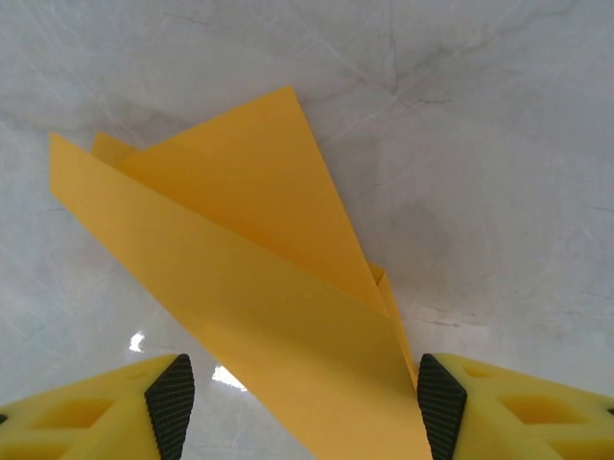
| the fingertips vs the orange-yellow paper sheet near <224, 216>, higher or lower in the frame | Lower. |
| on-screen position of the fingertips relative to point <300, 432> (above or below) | Above. |
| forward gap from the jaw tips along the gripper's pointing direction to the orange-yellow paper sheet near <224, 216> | 3.7 cm. |
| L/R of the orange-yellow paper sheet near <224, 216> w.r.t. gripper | Left. |
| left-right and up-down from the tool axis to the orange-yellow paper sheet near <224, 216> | 2.4 cm left and 2.6 cm up. |
